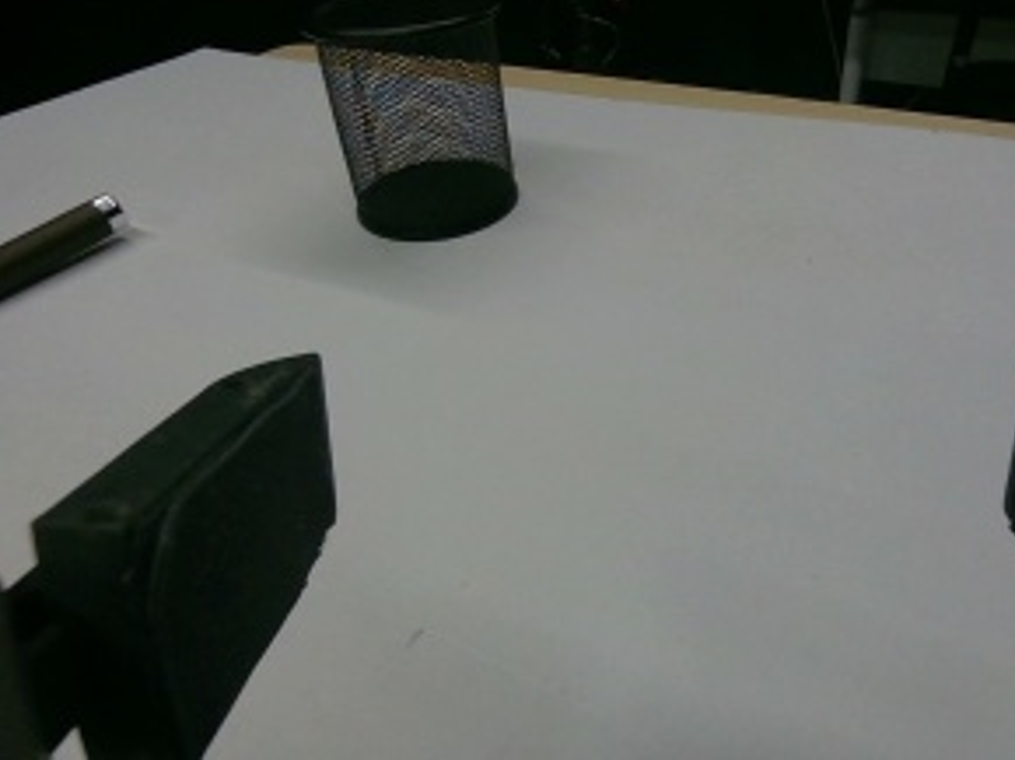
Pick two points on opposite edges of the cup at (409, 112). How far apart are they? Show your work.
Physical size ≈ 7.6 cm
Edge pixels: (334, 120), (501, 104)
Size in pixels = √((501 − 334)² + (120 − 104)²) = 168 px
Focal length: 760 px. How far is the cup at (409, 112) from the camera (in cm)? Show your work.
Distance = focal length × physical size / size in pixels = 760 × 7.6 / 168 = 34.4 cm
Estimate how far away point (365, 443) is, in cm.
25.7
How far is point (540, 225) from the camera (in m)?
0.37
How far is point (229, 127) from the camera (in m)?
0.50
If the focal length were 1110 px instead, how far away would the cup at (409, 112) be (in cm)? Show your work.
Distance = focal length × physical size / size in pixels = 1110 × 7.6 / 168 = 50.2 cm
